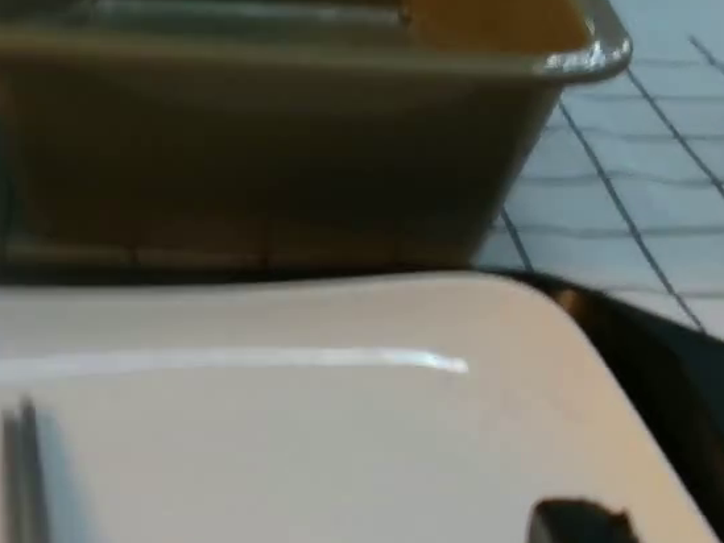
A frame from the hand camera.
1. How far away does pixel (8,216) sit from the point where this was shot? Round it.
It's roughly 46 centimetres from the lens.
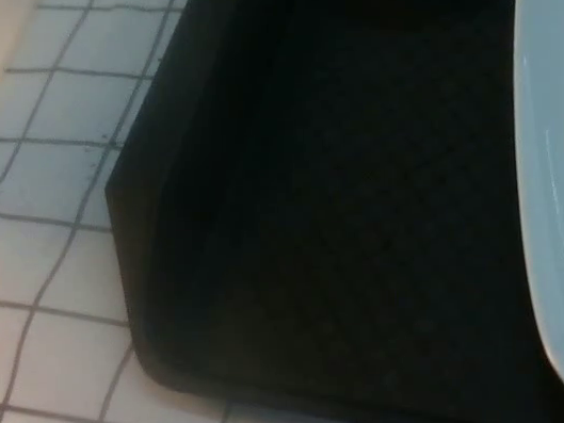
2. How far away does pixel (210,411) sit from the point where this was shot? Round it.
It's roughly 38 centimetres from the lens.
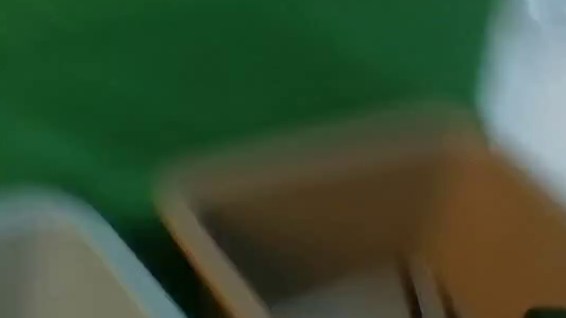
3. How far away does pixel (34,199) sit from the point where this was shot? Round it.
It's roughly 42 centimetres from the lens.
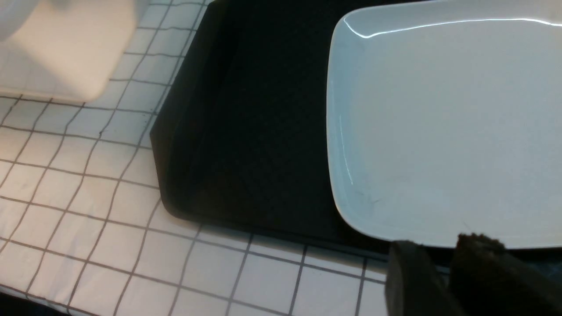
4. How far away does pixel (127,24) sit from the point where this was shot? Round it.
It's roughly 47 centimetres from the lens.
